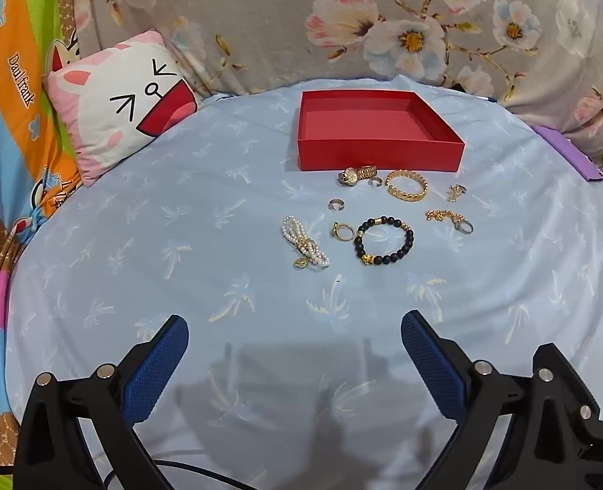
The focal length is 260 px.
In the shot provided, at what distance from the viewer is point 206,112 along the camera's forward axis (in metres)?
0.531

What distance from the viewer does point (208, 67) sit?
0.561 meters

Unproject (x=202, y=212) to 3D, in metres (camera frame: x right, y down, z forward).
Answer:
(-0.125, -0.041, 0.312)

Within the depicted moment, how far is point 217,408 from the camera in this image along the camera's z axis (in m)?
0.161

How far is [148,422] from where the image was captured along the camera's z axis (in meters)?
0.148

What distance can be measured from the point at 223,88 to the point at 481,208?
0.693m

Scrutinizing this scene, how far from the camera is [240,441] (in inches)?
5.67

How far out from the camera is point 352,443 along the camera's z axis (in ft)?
0.456

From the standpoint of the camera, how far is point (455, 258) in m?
0.234

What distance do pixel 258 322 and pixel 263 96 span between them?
0.567 m

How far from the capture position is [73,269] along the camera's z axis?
26.3cm

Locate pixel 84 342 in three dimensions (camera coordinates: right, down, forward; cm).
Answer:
(-23.1, 10.7, 19.2)

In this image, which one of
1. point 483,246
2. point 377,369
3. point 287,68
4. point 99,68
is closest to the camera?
point 377,369

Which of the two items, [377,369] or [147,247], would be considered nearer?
[377,369]

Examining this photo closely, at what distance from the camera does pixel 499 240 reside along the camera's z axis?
242mm

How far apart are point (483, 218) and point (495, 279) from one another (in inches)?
3.68

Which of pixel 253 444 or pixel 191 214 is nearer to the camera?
pixel 253 444

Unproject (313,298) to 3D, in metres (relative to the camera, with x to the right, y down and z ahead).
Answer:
(0.011, 0.046, 0.222)

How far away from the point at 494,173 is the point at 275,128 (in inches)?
15.97

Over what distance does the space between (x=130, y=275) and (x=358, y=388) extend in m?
0.262

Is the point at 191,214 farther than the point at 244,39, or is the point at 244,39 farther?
the point at 244,39

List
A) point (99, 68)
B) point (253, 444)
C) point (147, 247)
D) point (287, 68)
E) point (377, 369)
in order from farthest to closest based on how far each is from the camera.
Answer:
point (287, 68) → point (99, 68) → point (147, 247) → point (377, 369) → point (253, 444)

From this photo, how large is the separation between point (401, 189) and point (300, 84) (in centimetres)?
47.9
